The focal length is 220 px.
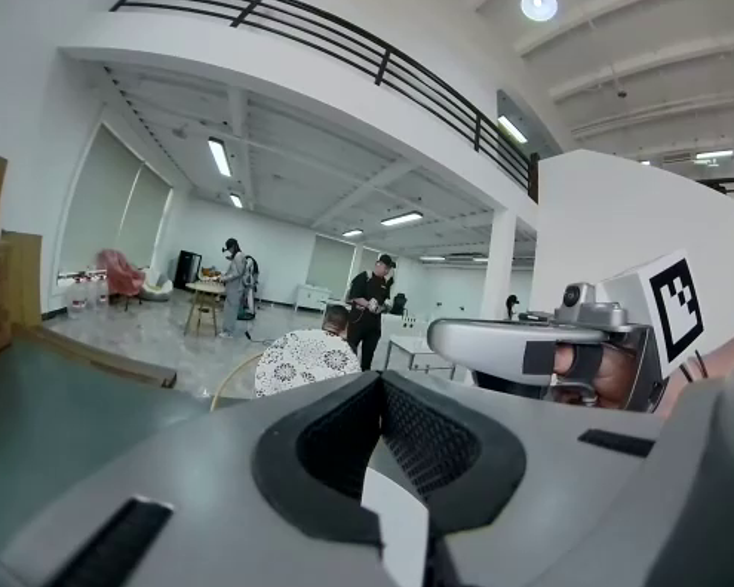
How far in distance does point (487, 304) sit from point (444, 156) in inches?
73.48

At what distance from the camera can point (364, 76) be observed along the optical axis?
5.216 ft

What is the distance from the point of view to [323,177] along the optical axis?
321.1 centimetres

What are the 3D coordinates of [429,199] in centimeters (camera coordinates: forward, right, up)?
(333.8, 101.4, 152.1)

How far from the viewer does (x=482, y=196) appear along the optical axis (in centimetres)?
233.4

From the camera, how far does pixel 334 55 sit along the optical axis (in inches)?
55.12

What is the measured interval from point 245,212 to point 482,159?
17.575 feet

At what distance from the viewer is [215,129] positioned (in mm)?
2068

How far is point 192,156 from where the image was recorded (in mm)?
2942

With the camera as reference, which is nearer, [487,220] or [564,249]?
[564,249]

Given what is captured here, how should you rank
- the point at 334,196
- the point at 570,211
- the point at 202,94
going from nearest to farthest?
the point at 202,94 < the point at 570,211 < the point at 334,196

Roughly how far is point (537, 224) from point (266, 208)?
577.8 centimetres

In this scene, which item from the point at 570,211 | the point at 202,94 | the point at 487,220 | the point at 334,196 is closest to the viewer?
the point at 202,94

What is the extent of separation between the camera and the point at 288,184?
12.177ft

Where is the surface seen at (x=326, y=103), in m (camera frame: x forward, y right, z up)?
(1.347, -0.329, 1.455)

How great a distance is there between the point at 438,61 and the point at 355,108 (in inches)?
77.57

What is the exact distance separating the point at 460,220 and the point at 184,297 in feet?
19.773

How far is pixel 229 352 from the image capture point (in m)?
2.701

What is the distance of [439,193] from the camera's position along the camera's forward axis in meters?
3.064

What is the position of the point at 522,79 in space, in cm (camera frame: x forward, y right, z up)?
(242.5, 286.8, 384.4)

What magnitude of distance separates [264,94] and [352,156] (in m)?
1.386

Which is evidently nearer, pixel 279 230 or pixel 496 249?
pixel 496 249

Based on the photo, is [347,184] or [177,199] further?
[177,199]
